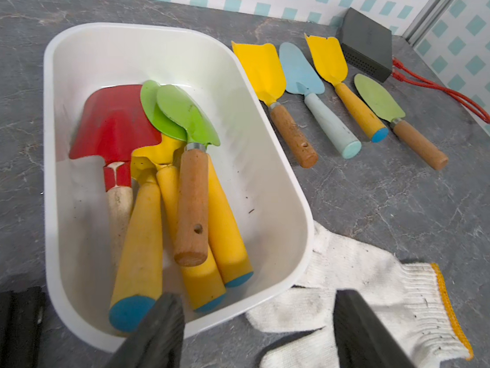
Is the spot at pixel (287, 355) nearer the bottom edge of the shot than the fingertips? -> Yes.
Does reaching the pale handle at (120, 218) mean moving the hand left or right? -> Easy: left.
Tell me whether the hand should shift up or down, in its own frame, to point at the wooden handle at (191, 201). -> You'd move down.
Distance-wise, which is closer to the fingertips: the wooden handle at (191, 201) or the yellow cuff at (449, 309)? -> The closer one is the wooden handle.
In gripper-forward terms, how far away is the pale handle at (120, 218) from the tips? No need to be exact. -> The pale handle at (120, 218) is 0.10 meters ahead.
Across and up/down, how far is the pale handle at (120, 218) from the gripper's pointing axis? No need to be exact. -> It's 0.09 meters to the left and 0.05 meters down.
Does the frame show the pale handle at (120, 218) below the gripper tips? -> No.
